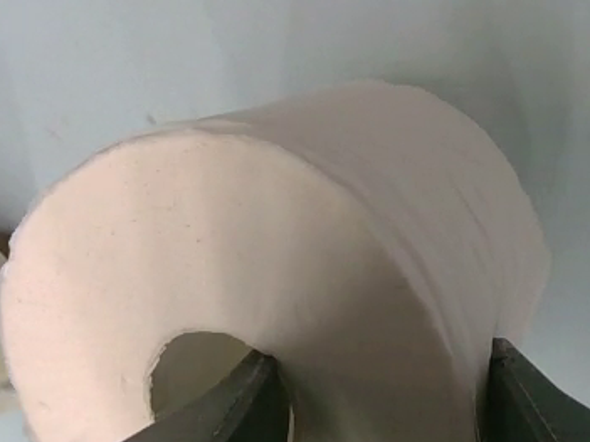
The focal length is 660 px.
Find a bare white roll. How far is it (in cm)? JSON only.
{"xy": [345, 229], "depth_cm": 11.6}
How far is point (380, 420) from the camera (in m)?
0.127
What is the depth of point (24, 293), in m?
0.144
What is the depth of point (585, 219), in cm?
23.0
